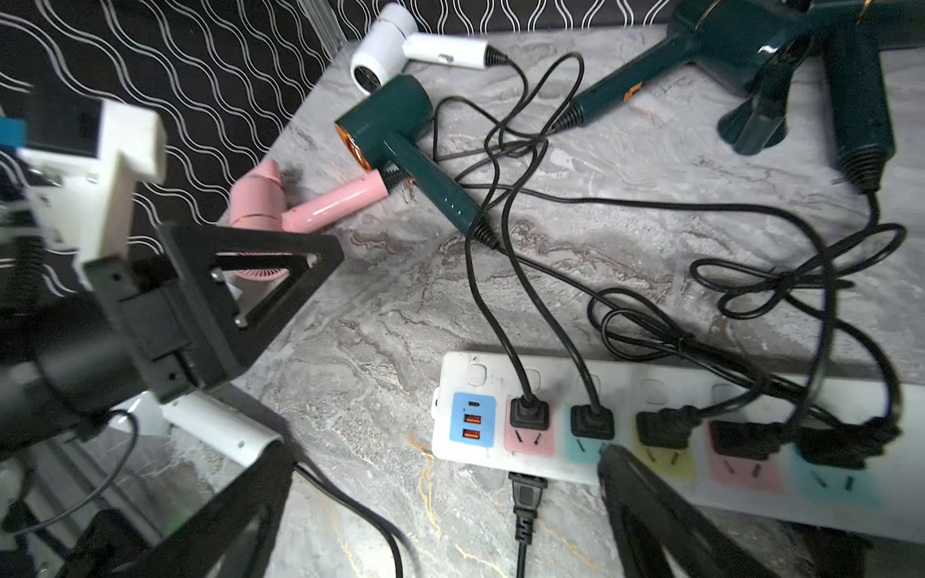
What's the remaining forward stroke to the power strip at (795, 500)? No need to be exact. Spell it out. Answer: Fifty-two millimetres.
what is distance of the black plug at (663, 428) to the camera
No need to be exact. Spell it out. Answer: Two hundred two millimetres.
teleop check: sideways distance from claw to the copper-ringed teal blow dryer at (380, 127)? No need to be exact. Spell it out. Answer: Eighty-six millimetres to the left.
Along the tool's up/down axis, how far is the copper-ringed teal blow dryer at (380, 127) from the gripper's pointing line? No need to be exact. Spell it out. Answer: Seventy millimetres up.
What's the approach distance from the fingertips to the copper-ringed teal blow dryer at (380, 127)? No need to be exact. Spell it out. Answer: Three hundred seventy-two millimetres.
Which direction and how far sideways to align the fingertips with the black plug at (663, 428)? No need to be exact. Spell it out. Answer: One hundred thirty-four millimetres to the right.
